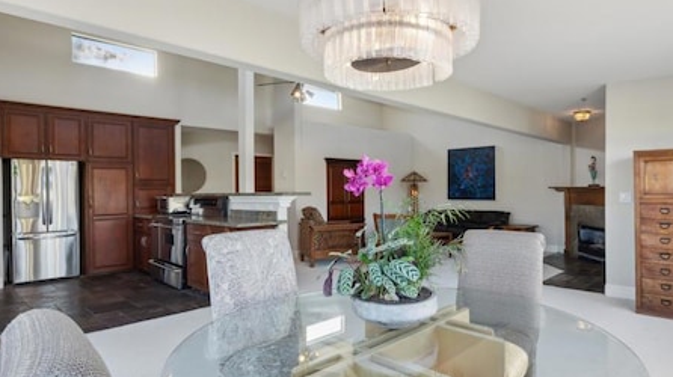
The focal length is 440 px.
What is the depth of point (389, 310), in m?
1.684
